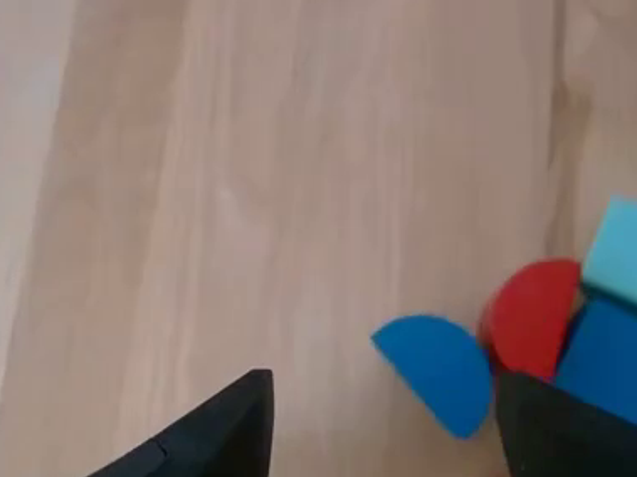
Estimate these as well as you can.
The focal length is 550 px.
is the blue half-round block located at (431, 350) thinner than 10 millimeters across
no
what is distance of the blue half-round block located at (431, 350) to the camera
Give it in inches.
6.0 inches
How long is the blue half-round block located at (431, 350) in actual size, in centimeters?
3.5 centimeters
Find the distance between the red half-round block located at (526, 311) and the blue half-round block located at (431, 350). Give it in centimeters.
2.8 centimeters
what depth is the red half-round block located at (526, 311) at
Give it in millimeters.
150 millimeters
